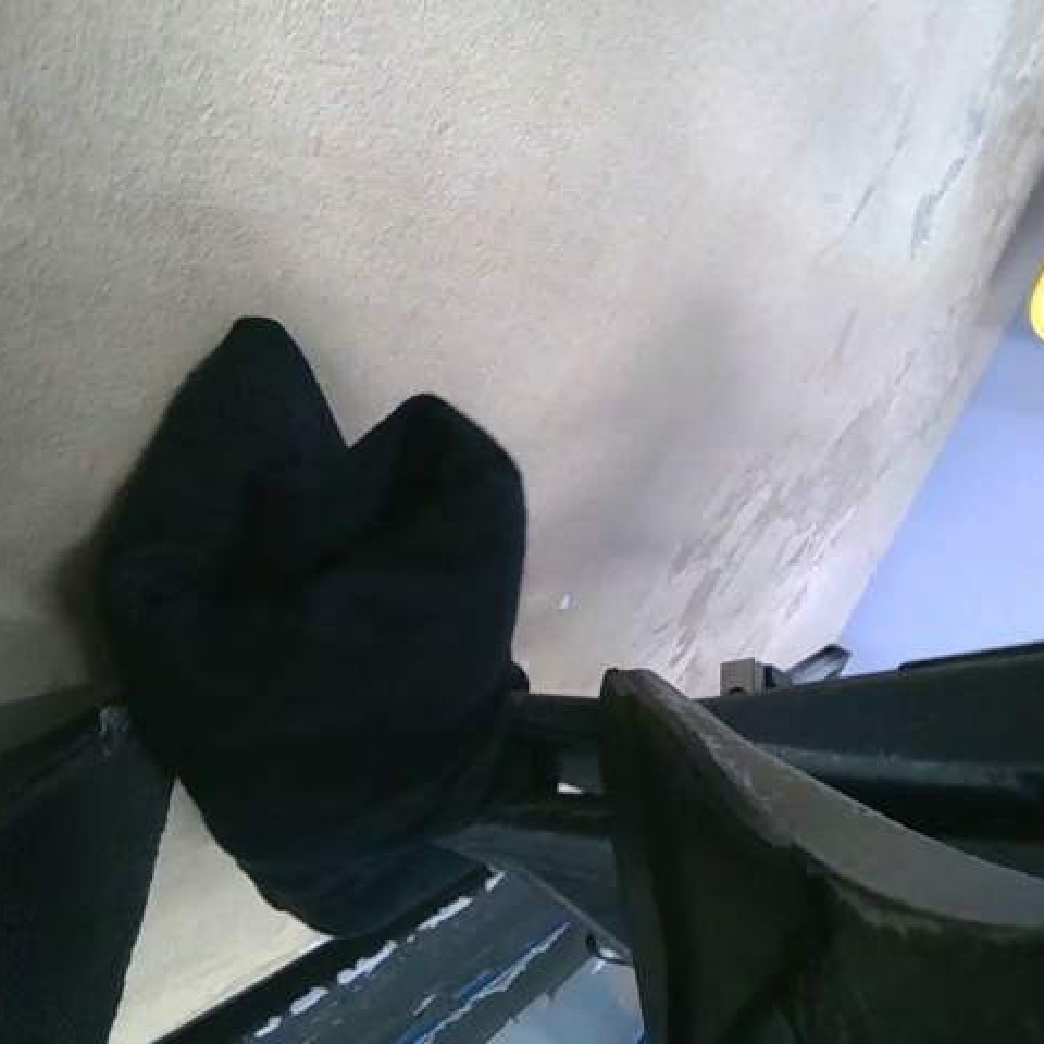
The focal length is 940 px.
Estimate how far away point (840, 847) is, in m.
0.08
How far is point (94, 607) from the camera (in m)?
0.13
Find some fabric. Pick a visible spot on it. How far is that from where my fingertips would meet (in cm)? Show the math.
Where the fingertips would meet: pixel (406, 689), depth ≈ 14.8 cm
Fabric: pixel (316, 555), depth ≈ 12.8 cm
Forward = object depth - fingertip depth = 12.8 - 14.8 = -2.0 cm
Right of the fingertips ≈ -1.1 cm
Down from the fingertips ≈ -2.2 cm
Straight-line distance = sqrt(forward^2 + right^2 + down^2) = sqrt((-2.0)^2 + (-1.1)^2 + (-2.2)^2) = 3.2 cm
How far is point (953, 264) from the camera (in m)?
0.43
